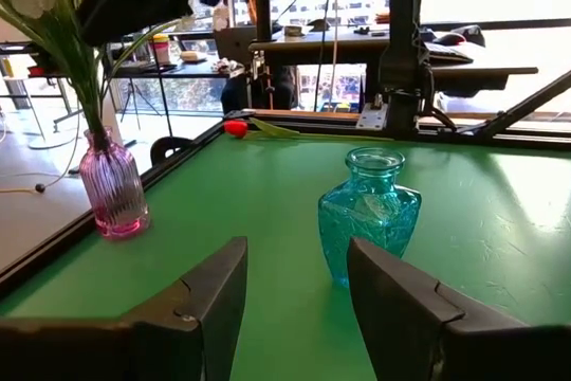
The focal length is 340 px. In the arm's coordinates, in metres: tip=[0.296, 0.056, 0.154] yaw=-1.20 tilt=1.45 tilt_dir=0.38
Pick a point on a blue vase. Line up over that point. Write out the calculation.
Blue vase: at (370, 212)
Going straight down, the gripper lands: below the picture
Gap right in the picture ≈ 0.068 m
Gap up in the picture ≈ 0.147 m
Picture right, in the arm's axes = (cos(yaw), sin(yaw)) = (cos(-1.20), sin(-1.20)) = (0.362, -0.932)
Picture up, in the arm's axes = (-sin(yaw), cos(yaw)) = (0.932, 0.362)
Move = gap right × picture right + gap up × picture up = 0.068 × (0.362, -0.932) + 0.147 × (0.932, 0.362) = (0.162, -0.010) m
Goal = tip + move = (0.296, 0.056) + (0.162, -0.010) = (0.458, 0.046) m
Length of the move = √(0.162² + (-0.010)²) = 0.162 m
Lined up before the move (within 0.02 m)? 0.162 ≥ 0.02, so no
